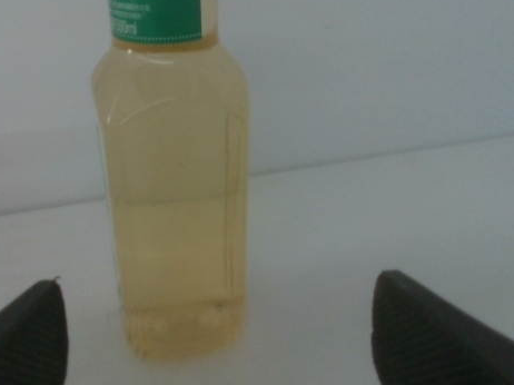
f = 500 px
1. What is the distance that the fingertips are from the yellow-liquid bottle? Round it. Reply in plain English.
10cm away.
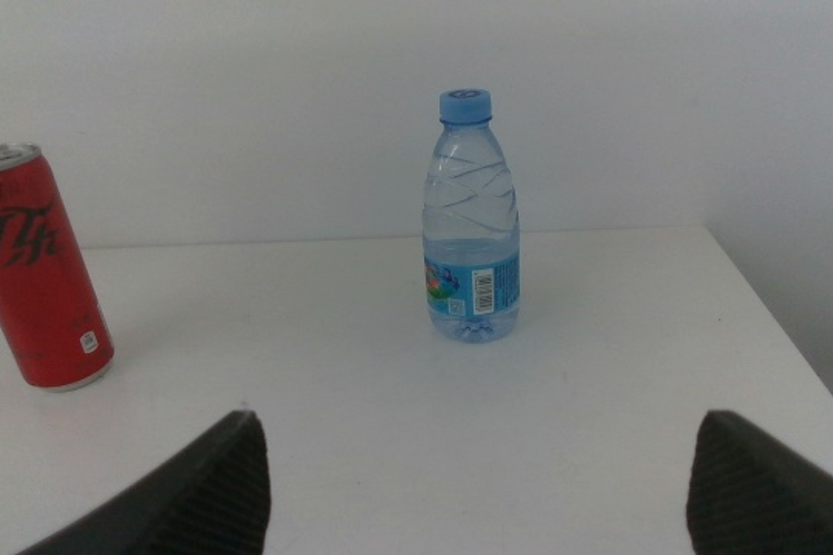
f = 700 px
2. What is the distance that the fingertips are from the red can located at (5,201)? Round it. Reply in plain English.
38cm away.
